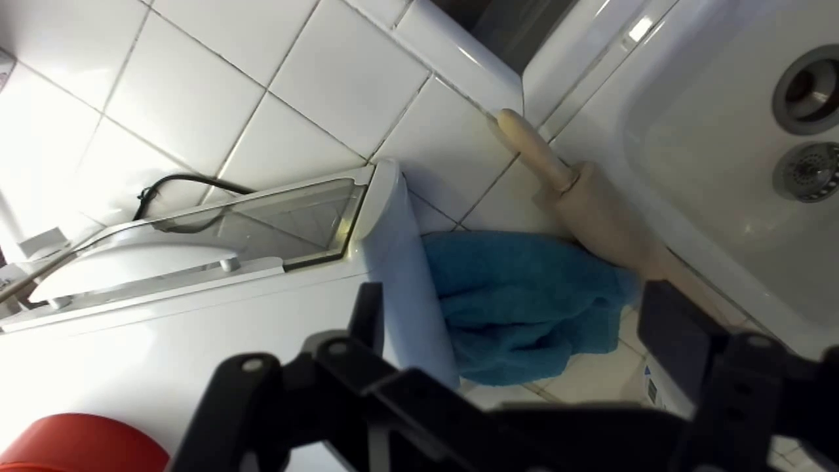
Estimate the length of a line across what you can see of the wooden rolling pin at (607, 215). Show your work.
Actual span ~ 5.5 cm
Opposite edges: (579, 241), (625, 200)
Span in the image = sqrt((625 - 579)**2 + (241 - 200)**2) = 62 px
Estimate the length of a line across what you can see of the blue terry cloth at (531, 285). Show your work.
Actual span ~ 15.7 cm
Opposite edges: (531, 234), (531, 381)
Span in the image = 381 - 234 = 147 px
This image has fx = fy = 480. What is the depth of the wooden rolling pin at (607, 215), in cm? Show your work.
Depth = focal length * actual span / span in the image = 480 * 5.5 / 62 = 42.6 cm
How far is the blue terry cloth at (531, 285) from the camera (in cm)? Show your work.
Depth = focal length * actual span / span in the image = 480 * 15.7 / 147 = 51.3 cm
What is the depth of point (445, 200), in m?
0.488
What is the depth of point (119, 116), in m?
0.455
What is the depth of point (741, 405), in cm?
8.7
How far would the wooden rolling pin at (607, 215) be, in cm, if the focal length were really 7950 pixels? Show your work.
Depth = focal length * actual span / span in the image = 7950 * 5.5 / 62 = 705.2 cm
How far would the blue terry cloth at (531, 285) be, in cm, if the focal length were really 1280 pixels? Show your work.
Depth = focal length * actual span / span in the image = 1280 * 15.7 / 147 = 136.7 cm
